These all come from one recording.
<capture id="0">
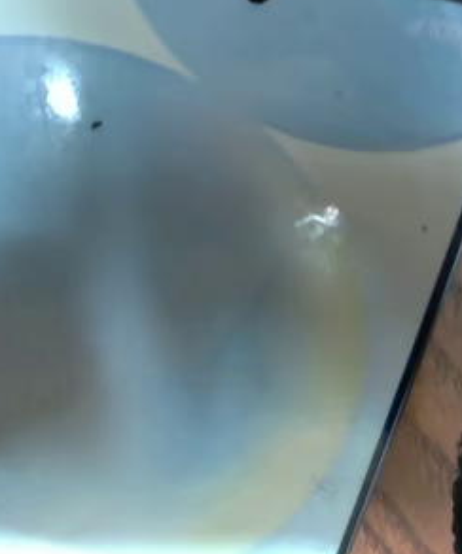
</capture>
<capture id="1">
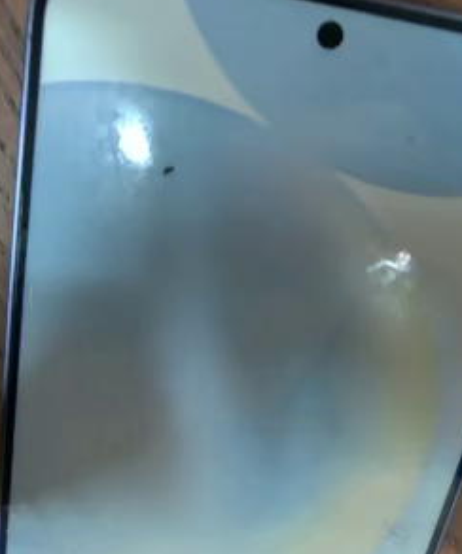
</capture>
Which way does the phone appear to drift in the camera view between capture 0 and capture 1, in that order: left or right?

right

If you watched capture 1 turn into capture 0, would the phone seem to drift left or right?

left

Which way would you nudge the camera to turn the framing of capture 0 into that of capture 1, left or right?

left

